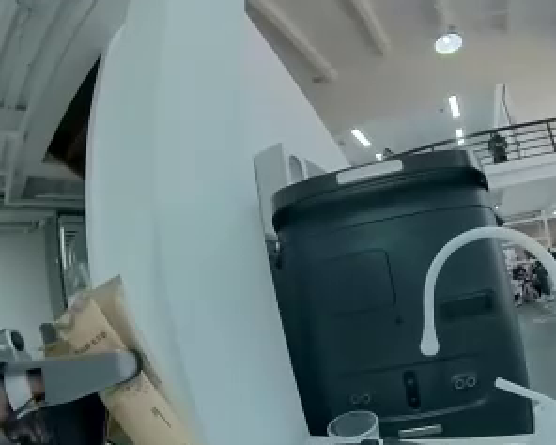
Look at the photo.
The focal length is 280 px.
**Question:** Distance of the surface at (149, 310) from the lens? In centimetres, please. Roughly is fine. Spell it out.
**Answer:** Forty centimetres.

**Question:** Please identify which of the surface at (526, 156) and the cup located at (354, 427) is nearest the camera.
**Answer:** The cup located at (354, 427).

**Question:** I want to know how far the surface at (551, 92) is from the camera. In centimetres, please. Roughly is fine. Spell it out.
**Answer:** Three hundred seventy-one centimetres.

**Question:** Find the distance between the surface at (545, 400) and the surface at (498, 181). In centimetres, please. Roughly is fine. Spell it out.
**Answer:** Five hundred fifty centimetres.

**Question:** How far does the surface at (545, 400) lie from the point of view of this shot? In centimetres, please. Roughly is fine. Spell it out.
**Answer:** Nineteen centimetres.

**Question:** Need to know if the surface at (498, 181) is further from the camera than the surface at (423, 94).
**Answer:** No.

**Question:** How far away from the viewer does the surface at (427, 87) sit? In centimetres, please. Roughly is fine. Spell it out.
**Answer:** Five hundred six centimetres.

